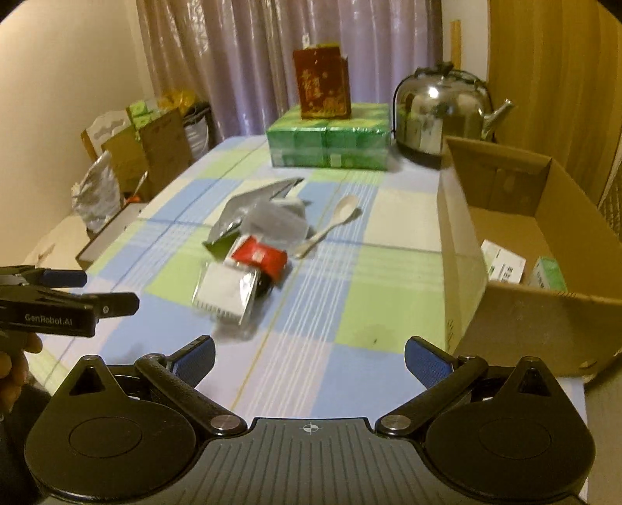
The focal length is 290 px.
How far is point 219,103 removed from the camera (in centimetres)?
148.1

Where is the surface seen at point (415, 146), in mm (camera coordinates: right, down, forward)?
(232, -269, 571)

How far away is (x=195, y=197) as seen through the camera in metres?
0.57

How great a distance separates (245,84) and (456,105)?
1.31 m

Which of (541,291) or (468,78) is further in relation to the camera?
(468,78)

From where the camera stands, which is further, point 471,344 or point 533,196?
point 533,196

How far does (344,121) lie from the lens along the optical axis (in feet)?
1.83

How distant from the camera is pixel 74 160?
1231 millimetres

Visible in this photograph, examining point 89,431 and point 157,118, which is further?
point 157,118

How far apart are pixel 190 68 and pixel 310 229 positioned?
1.68 meters

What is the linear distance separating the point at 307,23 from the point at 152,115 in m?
0.93

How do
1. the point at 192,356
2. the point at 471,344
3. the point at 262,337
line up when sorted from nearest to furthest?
the point at 192,356
the point at 471,344
the point at 262,337

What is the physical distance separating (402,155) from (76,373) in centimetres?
68.9

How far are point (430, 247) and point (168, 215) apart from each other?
1.604 feet

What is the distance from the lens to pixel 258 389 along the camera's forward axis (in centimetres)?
26.7

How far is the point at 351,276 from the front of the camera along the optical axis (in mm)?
371

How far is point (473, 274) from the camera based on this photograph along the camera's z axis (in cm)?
20.8

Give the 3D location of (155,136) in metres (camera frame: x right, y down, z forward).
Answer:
(-0.704, -0.603, 1.097)

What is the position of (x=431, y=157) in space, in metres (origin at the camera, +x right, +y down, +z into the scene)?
(0.259, -0.236, 0.549)

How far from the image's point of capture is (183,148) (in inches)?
53.03

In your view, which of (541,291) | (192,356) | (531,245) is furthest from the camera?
(531,245)

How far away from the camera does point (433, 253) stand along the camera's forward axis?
0.38 meters

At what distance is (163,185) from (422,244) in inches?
48.86
